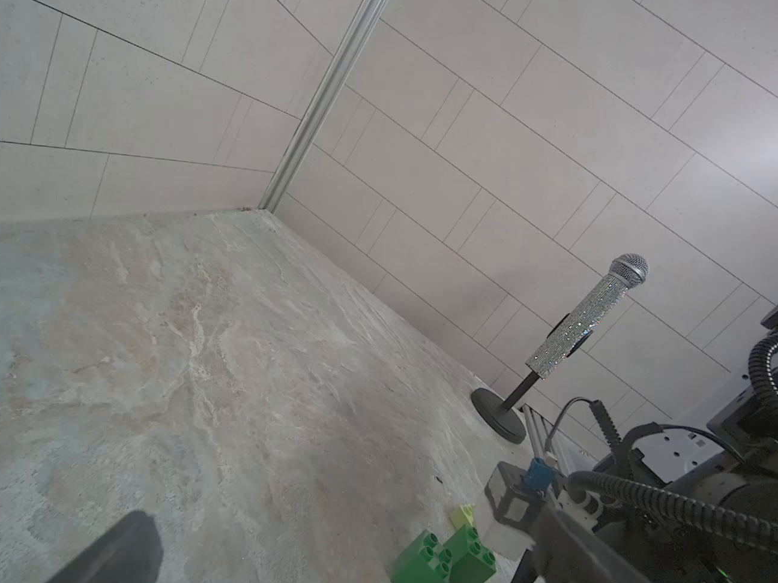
Compared with the jaws, the green brick at pixel (472, 565) is off to the right.
The fingertips would come level with the green brick at pixel (472, 565) after a forward move of 6 inches.
